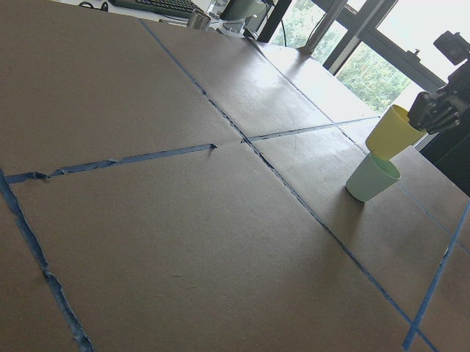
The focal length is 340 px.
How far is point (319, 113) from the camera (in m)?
0.929
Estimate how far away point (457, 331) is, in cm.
53.9
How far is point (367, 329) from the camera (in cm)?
44.0
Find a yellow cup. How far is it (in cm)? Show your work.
Position in the image: (393, 133)
Edge pixels: (379, 121), (404, 148)
Span in the image = sqrt((404 - 379)**2 + (148 - 121)**2) = 37 px
True span ~ 6.4 cm
Depth = focal length * true span / span in the image = 340 * 6.4 / 37 = 58.8 cm
